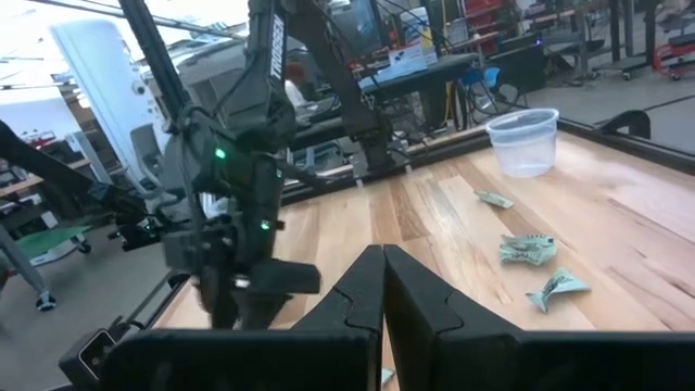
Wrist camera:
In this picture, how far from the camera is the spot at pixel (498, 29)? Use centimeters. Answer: 389.2 cm
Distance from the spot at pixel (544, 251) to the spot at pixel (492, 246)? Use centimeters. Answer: 6.3 cm
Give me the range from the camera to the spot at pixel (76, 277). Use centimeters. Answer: 312.5 cm
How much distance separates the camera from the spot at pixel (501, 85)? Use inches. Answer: 138.9 in
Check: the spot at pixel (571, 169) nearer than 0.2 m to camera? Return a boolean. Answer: False
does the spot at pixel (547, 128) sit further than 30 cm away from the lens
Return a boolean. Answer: True
